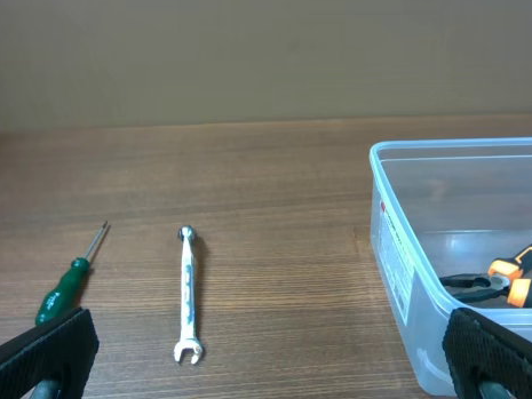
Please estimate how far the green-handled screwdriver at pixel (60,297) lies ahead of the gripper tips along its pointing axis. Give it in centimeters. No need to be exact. Looks like 16 cm.
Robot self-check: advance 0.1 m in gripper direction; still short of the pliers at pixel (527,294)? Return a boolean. True
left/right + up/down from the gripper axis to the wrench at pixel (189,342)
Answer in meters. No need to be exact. Shift 0.06 m to the left and 0.14 m down.
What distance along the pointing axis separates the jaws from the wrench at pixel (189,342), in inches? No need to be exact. 5 in from the fingertips.
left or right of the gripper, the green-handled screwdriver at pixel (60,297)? Left, I think.
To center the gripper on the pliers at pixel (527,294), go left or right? Right, that's it.
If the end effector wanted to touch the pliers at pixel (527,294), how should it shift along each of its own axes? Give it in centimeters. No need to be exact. In the end effector's own frame, reaching the pliers at pixel (527,294) takes a move of 19 cm to the right, 12 cm down and 15 cm forward.
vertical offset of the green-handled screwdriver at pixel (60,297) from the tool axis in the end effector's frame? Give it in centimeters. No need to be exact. Move the gripper 13 cm down.
